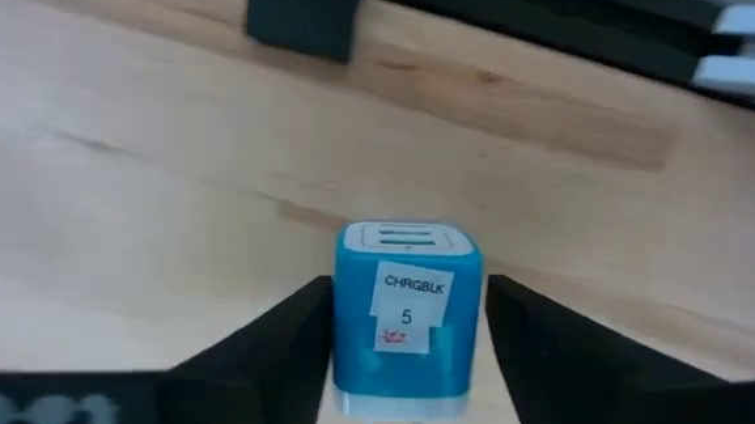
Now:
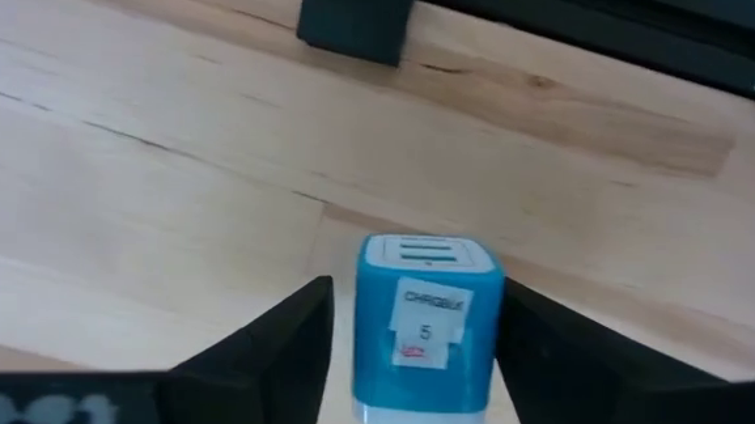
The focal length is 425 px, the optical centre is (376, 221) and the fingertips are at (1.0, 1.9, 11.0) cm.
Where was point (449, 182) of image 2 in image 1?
[407, 179]
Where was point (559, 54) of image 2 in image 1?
[507, 49]
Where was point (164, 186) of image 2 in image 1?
[121, 191]
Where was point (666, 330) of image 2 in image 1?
[641, 324]
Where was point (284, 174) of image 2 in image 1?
[242, 175]
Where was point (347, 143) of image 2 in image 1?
[302, 142]
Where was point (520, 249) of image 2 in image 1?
[482, 245]
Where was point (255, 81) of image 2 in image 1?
[206, 80]
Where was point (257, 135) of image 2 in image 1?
[211, 136]
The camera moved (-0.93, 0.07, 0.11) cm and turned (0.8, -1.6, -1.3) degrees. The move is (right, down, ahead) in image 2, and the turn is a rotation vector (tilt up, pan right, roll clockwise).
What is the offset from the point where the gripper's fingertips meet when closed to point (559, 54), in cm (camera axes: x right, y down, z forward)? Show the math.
Match in image 1: (507, 49)
Lens distortion: small
Corrected for the turn = (507, 49) rotated by (-0.8, 1.6, 1.3) degrees = (523, 57)
Disparity in x = 523 - 559 = -36 px
Pixels from centre = 523 - 376 = 147 px
Depth = (focal length · move right - pixels from centre · move ahead) / disparity = (425 · (-0.93) - 147 · 0.11) / (-36) = (-395.25 - 16.17) / (-36) = -411.42 / (-36) = 11.4 cm
Right of the camera = (x - centre x) · depth / focal length = (559 - 376) · 11.4 / 425 = 4.9 cm
Down from the camera = (y - centre y) · depth / focal length = (54 - 221) · 11.4 / 425 = -4.5 cm
Offset = (right, down, depth) - fingertips = (4.9, -4.5, 11.4) - (1.0, 1.9, 11.0) = (3.9, -6.4, 0.4) cm
Between the fingers? no
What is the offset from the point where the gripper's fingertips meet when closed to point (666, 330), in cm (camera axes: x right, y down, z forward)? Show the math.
Match in image 1: (641, 324)
Lens distortion: too large to triangulate
Estimated depth ≈ 13.0 cm
Right of the camera = (x - centre x) · depth / focal length = (666 - 376) · 13.0 / 425 = 8.9 cm
Down from the camera = (y - centre y) · depth / focal length = (330 - 221) · 13.0 / 425 = 3.3 cm
Offset = (right, down, depth) - fingertips = (8.9, 3.3, 13.0) - (1.0, 1.9, 11.0) = (7.9, 1.4, 2.0) cm
Between the fingers? no
